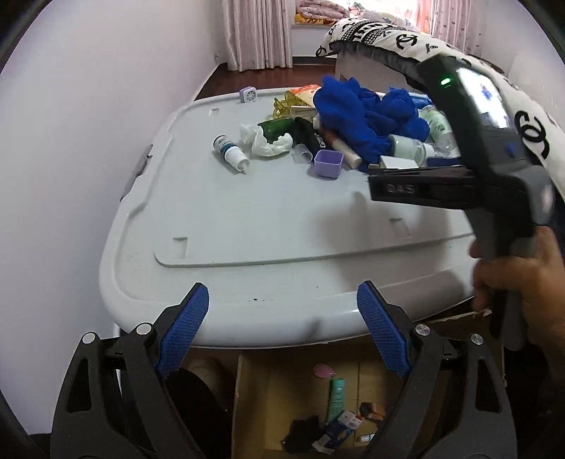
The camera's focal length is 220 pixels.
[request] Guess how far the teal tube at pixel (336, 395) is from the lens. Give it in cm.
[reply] Roughly 35.1 cm
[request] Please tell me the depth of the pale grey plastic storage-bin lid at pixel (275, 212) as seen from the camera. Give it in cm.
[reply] Roughly 21.7 cm
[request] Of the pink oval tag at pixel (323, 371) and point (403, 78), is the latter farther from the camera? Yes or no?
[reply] Yes
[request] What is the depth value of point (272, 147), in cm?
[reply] Roughly 25.7 cm
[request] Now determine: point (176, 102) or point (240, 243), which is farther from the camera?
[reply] Point (176, 102)
